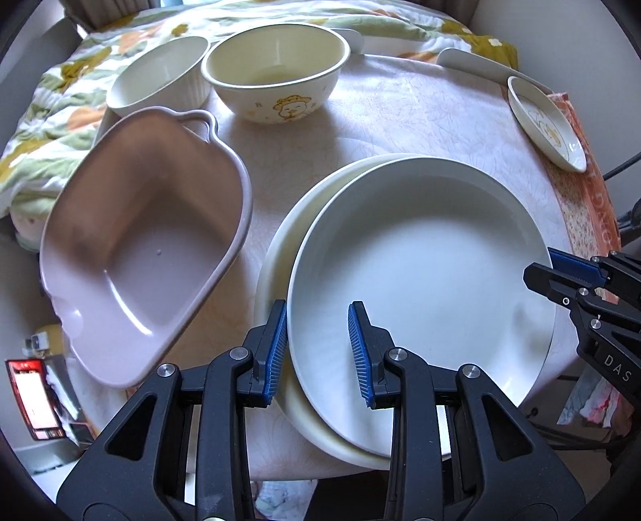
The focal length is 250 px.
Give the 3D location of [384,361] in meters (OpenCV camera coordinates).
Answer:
(0.021, 0.038, 0.073)

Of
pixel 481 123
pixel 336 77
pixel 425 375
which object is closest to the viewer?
pixel 425 375

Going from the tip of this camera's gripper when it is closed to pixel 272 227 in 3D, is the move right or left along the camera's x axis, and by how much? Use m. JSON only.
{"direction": "left", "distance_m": 0.031}

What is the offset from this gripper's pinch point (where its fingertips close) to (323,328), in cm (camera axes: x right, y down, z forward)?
(0.2, 0.6, -1.4)

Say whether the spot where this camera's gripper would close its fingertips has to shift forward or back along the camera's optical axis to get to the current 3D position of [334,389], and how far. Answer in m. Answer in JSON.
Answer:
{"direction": "back", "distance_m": 0.026}

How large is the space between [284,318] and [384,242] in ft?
0.234

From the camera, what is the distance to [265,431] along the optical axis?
0.122 m

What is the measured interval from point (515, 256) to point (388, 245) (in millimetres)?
95

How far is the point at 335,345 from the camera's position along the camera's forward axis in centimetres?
11.6

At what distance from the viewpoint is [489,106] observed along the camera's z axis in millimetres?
219

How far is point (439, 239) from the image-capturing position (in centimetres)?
14.0

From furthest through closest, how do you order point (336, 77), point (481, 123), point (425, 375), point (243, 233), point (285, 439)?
point (481, 123), point (336, 77), point (285, 439), point (243, 233), point (425, 375)

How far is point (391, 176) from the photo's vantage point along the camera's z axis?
0.129 m

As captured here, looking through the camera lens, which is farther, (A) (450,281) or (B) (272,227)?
(B) (272,227)

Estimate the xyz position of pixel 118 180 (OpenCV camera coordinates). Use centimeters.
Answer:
(-15.1, -4.8, 13.5)

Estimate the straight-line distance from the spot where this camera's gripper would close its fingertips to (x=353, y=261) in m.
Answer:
0.031

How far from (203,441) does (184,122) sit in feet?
0.492

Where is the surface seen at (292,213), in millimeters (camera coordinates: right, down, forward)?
(-15, -17, 127)

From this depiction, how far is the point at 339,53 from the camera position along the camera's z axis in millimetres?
148

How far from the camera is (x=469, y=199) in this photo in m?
0.137

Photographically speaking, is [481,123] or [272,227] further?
[481,123]

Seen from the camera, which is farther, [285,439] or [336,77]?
[336,77]

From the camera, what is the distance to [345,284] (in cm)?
12.8

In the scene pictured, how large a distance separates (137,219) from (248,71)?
0.159m

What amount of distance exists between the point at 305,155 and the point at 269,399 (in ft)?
0.533

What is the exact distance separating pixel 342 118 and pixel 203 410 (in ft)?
0.703

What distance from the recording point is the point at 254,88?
0.125 metres
